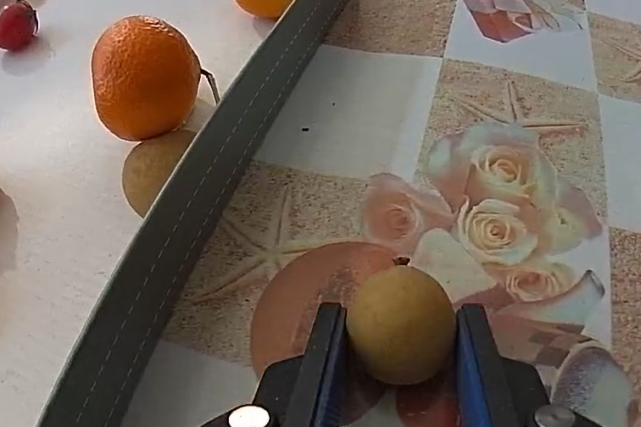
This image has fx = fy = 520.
Q: For the round yellow fruit @ column 399, row 317 to have a larger x coordinate than the smooth orange fruit @ column 145, row 64, which way must the x-axis increase across the image: left or right?
A: right
Q: A curtain drawn across the picture starting from the left side would cover which first, the smooth orange fruit @ column 145, row 64 or the round yellow fruit @ column 399, row 317?
A: the smooth orange fruit
